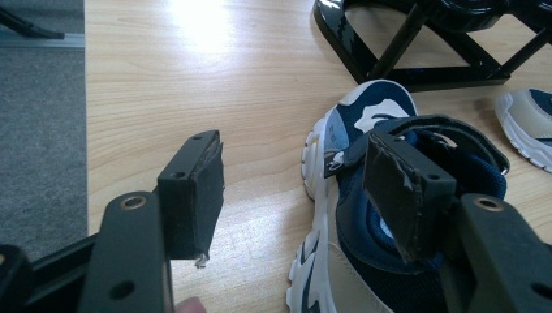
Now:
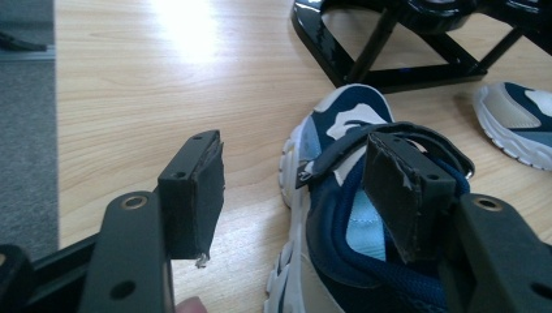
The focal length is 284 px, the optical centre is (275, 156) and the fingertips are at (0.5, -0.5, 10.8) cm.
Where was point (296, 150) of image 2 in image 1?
[320, 142]
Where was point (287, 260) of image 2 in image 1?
[311, 249]
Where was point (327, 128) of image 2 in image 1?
[354, 121]
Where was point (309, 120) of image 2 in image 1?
[334, 113]
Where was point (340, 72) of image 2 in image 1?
[363, 68]
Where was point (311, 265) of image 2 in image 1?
[342, 253]
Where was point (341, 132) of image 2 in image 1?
[370, 125]
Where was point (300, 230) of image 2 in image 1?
[326, 219]
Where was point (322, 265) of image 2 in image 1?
[357, 251]
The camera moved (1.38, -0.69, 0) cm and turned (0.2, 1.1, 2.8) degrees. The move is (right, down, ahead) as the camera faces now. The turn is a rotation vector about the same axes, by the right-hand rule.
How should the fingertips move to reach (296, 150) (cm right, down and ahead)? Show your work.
Same point in image 1: (320, 142)
Lens distortion: small
With the camera's turn undone = (320, 142) rotated by (-0.2, -1.1, -2.8) degrees = (314, 141)
Shift in x = 314 − 296 = 18 px
Pixels from centre = 314 − 275 = 39 px
Depth = (focal length × move right − pixels from centre × move ahead) ÷ shift = (284 × 1.38 − 39 × 0) ÷ 18 = (391.92 − 0) ÷ 18 = 391.92 ÷ 18 = 21.8 cm
Right of the camera = (x − centre x) × depth ÷ focal length = (296 − 275) × 21.8 ÷ 284 = 1.6 cm
Down from the camera = (y − centre y) × depth ÷ focal length = (150 − 156) × 21.8 ÷ 284 = -0.5 cm
Offset = (right, down, depth) − fingertips = (1.6, -0.5, 21.8) − (0.5, -0.5, 10.8) = (1.1, 0.0, 11.0) cm
Would closing now pinch that exact spot? no
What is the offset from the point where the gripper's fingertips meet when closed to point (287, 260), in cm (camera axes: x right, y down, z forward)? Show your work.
Same point in image 1: (311, 249)
Lens distortion: small
With the camera's turn undone = (311, 249) rotated by (-0.2, -1.1, -2.8) degrees = (310, 248)
Shift in x = 310 − 287 = 23 px
Pixels from centre = 310 − 275 = 35 px
Depth = (focal length × move right − pixels from centre × move ahead) ÷ shift = (284 × 1.38 − 35 × 0) ÷ 23 = (391.92 − 0) ÷ 23 = 391.92 ÷ 23 = 17.0 cm
Right of the camera = (x − centre x) × depth ÷ focal length = (287 − 275) × 17.0 ÷ 284 = 0.7 cm
Down from the camera = (y − centre y) × depth ÷ focal length = (260 − 156) × 17.0 ÷ 284 = 6.2 cm
Offset = (right, down, depth) − fingertips = (0.7, 6.2, 17.0) − (0.5, -0.5, 10.8) = (0.2, 6.7, 6.2) cm
Would closing now pinch that exact spot? no
